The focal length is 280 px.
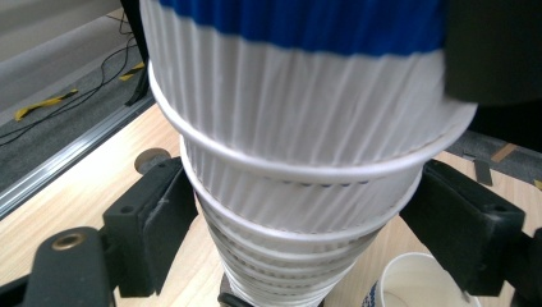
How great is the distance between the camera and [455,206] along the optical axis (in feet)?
0.23

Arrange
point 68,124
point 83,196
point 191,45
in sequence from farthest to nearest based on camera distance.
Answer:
point 68,124
point 83,196
point 191,45

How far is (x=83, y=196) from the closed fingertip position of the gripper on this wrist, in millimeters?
346

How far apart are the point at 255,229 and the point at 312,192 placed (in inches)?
0.81

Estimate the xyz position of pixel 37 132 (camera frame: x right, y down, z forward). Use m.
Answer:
(-1.066, -0.097, 1.254)

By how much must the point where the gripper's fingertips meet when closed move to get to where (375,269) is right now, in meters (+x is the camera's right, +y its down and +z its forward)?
(0.109, 0.125, 0.202)

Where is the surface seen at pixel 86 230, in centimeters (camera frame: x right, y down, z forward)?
(-4.3, 1.8, 6.4)

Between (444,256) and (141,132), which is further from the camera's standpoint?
(141,132)

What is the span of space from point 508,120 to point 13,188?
207.2 centimetres

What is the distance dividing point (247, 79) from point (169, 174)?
5.3 centimetres

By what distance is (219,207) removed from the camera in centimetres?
6.9

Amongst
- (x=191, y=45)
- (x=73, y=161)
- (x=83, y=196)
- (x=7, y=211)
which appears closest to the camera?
(x=191, y=45)

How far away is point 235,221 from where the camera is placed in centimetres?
6.8

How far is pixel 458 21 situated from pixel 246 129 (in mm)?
33

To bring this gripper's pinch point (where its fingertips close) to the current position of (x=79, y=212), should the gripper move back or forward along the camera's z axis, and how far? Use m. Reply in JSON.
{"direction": "forward", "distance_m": 0.223}

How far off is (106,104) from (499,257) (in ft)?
5.37

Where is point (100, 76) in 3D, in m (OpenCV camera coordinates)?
(-0.961, -0.435, 1.546)

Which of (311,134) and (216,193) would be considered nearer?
(311,134)

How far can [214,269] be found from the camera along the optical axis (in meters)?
0.30

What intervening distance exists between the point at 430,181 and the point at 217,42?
70 millimetres

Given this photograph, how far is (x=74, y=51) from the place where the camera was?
1.55m

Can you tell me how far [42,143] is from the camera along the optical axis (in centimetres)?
121.3

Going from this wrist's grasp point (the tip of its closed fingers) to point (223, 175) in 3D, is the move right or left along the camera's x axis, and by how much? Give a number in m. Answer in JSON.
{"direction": "left", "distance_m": 0.020}

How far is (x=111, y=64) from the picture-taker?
162.0 centimetres

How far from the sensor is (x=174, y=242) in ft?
0.26

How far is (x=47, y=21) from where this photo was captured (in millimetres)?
1332

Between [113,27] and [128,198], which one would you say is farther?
[113,27]
